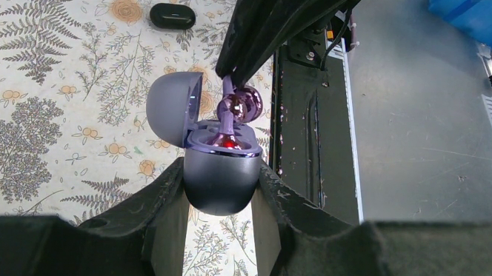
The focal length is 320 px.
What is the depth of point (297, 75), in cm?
51.1
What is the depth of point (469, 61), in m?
0.697
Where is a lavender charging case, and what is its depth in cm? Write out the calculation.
Position in the image: (221, 169)
Opposite edges: (172, 73), (243, 208)
Span in the image = sqrt((243 - 172)**2 + (208 - 73)**2) = 153 px
True span ~ 5.3 cm
Depth = focal length * true span / span in the image = 320 * 5.3 / 153 = 11.1 cm
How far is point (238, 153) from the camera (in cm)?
10.3
